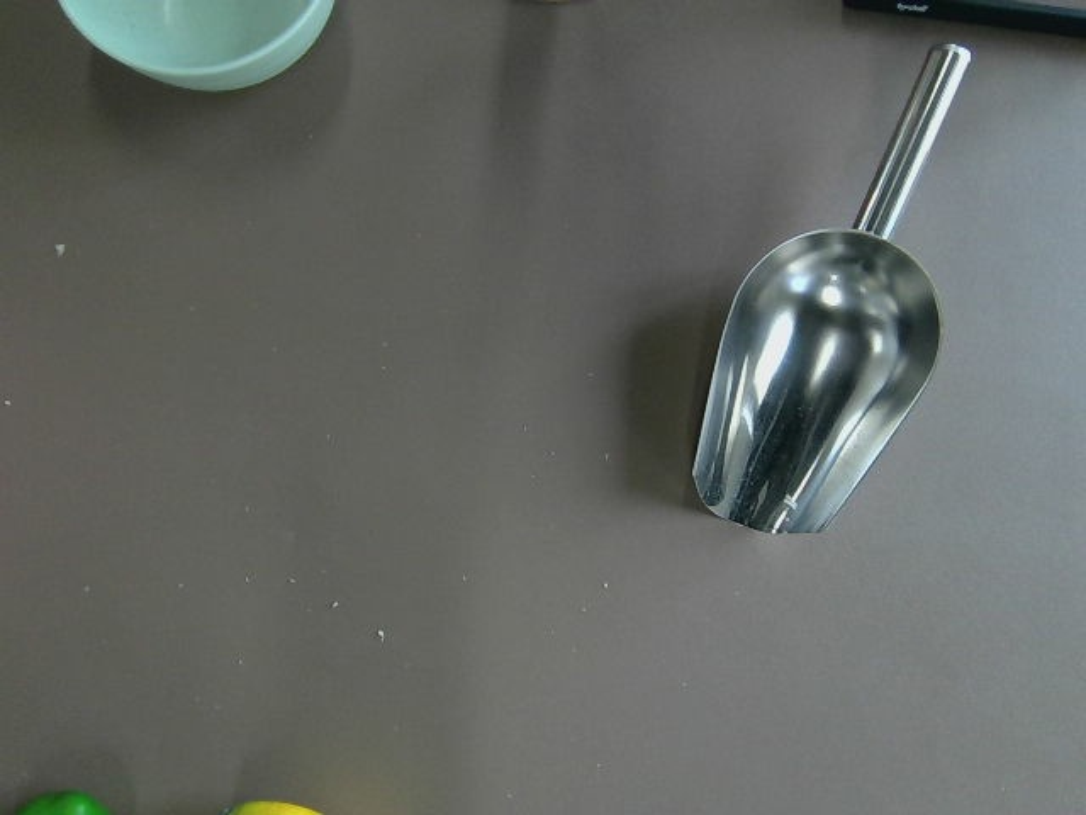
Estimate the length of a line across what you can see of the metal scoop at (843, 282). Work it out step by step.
True span ≈ 8.4 cm
Opposite edges: (764, 256), (940, 315)
Span in pixels = √((940 - 764)² + (315 - 256)²) = 186 px
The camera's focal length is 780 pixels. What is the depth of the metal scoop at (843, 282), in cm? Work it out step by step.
Depth = focal length × true span / span in pixels = 780 × 8.4 / 186 = 35.2 cm
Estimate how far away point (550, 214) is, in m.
0.405
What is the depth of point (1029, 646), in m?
0.390
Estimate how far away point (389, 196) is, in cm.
40.5
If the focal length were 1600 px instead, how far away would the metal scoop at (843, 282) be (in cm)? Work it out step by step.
Depth = focal length × true span / span in pixels = 1600 × 8.4 / 186 = 72.3 cm
